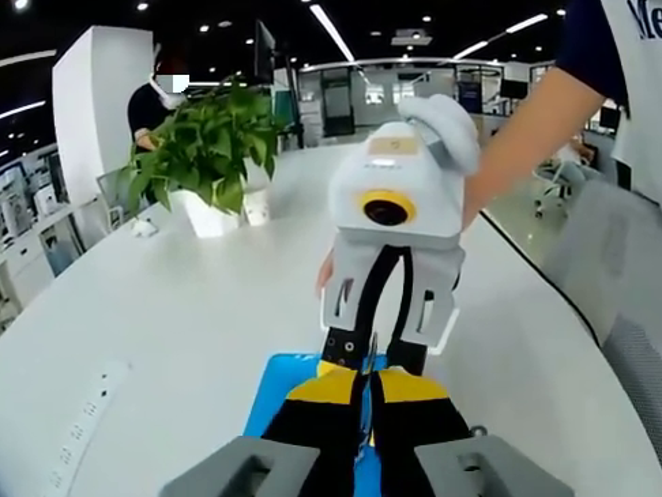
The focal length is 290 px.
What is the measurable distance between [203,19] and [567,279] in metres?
4.33

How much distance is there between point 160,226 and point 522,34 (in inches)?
225.07

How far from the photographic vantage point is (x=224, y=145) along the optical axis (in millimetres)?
457

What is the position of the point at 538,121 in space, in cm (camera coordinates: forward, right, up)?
(19.5, 19.0, 11.9)

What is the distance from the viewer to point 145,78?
7.636ft

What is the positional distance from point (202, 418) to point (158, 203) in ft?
3.65

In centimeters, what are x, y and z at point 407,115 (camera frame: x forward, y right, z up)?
(14.5, 4.2, 7.5)

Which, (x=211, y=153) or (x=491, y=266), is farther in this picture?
(x=211, y=153)

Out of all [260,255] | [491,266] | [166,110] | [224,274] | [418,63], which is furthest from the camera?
[418,63]

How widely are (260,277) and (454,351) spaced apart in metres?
0.31

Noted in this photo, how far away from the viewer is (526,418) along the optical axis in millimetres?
173

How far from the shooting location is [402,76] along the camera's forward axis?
4.71m

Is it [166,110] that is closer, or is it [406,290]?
[406,290]

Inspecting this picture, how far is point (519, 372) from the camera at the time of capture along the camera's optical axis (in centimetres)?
21.8

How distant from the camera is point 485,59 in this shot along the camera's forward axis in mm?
4207

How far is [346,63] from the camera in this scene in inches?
186.13

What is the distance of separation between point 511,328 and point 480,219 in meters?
0.32

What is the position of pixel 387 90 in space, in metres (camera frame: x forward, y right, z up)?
(4.853, 1.023, 3.047)

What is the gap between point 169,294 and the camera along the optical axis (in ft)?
1.42

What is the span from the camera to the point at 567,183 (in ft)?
5.50

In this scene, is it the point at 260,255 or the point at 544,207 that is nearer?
the point at 260,255

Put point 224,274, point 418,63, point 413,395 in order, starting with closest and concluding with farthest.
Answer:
point 413,395, point 224,274, point 418,63

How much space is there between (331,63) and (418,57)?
171.9cm
